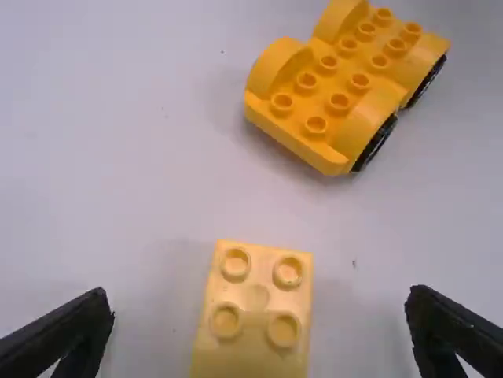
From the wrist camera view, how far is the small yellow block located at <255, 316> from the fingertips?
7mm
